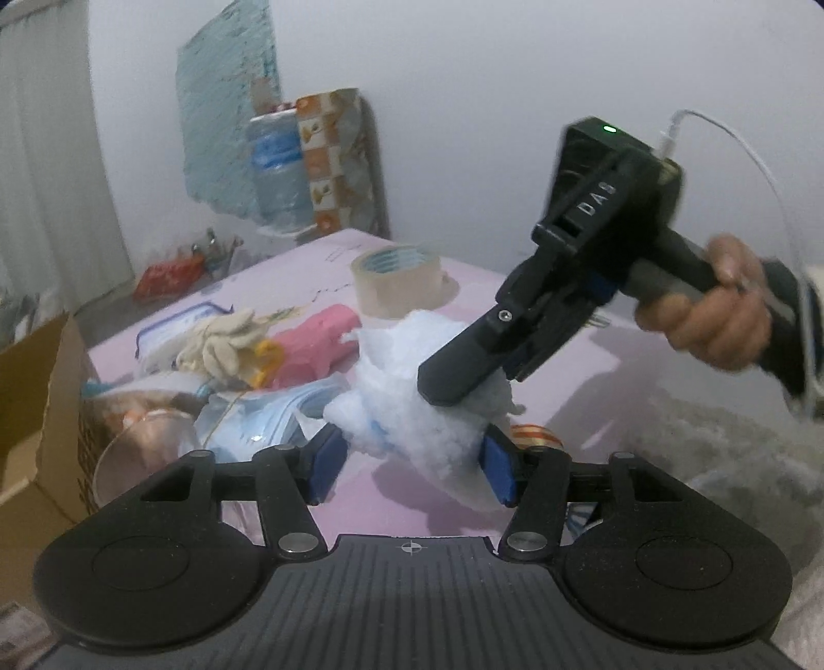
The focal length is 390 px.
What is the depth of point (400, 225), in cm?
116.1
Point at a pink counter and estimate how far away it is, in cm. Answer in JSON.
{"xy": [567, 361], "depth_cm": 31.4}
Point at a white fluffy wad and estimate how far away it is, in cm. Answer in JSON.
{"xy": [412, 407], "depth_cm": 13.7}
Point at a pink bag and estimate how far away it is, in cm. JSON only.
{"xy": [320, 340], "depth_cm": 31.6}
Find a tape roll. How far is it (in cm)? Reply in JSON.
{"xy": [397, 281], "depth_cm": 38.6}
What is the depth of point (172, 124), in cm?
185.6
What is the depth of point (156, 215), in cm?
206.8
